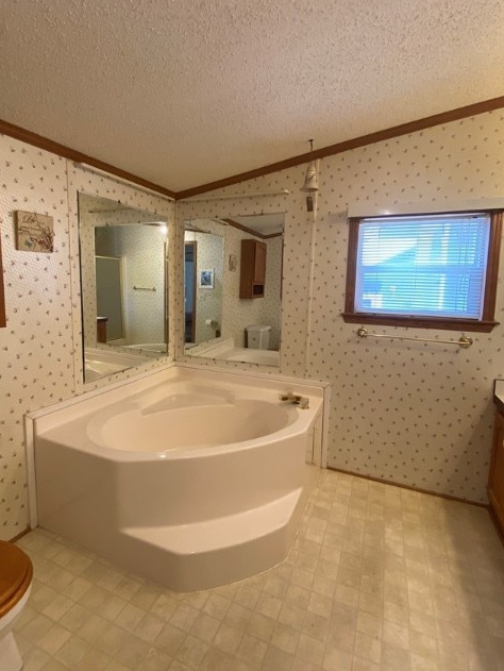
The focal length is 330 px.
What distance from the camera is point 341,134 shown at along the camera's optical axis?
2122mm

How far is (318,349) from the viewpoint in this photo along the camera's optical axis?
2.55m

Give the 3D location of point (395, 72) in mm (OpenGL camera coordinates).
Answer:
(681, 1263, -1527)

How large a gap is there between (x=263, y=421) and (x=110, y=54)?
2.21m

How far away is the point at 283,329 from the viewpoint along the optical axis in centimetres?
262

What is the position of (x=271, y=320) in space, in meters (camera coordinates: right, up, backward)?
(0.15, 0.13, -2.69)

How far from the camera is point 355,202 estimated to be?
90.3 inches

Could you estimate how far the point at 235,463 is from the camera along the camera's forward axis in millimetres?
1710

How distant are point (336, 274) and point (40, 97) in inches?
78.2

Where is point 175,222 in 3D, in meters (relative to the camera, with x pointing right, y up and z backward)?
(-0.70, 1.03, -2.86)

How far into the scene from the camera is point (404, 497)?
2393 millimetres

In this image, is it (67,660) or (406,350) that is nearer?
(67,660)

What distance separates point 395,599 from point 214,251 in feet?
8.19

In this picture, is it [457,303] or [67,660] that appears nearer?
[67,660]

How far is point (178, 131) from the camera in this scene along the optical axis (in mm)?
1765

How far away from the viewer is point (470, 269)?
7.08ft

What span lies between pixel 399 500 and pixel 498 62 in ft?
8.38

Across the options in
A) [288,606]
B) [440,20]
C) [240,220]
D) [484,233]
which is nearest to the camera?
[440,20]

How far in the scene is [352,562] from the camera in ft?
5.99

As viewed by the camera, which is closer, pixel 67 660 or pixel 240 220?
pixel 67 660

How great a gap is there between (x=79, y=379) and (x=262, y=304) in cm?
146

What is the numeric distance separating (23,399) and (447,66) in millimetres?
2715

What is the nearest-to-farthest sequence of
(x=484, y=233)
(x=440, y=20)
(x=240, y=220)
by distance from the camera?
(x=440, y=20) → (x=484, y=233) → (x=240, y=220)
